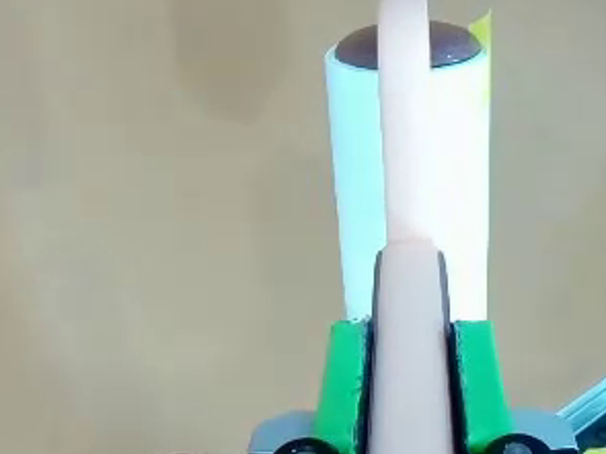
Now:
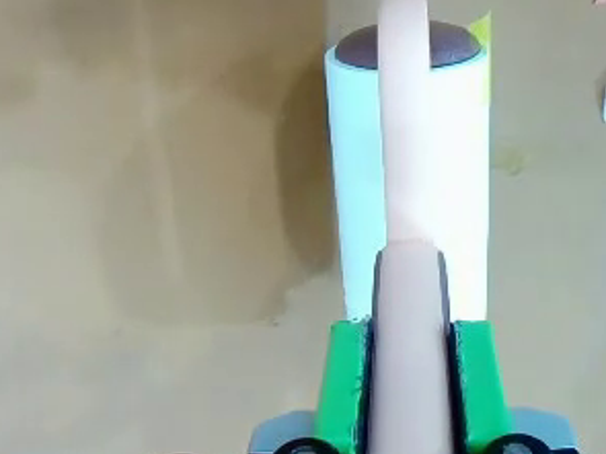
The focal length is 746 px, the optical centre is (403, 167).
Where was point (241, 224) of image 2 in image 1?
out of view
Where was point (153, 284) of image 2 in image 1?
out of view
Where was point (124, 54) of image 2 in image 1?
out of view
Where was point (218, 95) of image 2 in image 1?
out of view
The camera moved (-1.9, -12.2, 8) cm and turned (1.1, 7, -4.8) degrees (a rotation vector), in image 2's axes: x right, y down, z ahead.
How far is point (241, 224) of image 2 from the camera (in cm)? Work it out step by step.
In image 1: out of view, so can't triangulate
Depth ≈ 23.8 cm
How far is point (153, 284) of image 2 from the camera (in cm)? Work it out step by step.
In image 1: out of view, so can't triangulate
Depth ≈ 22.3 cm
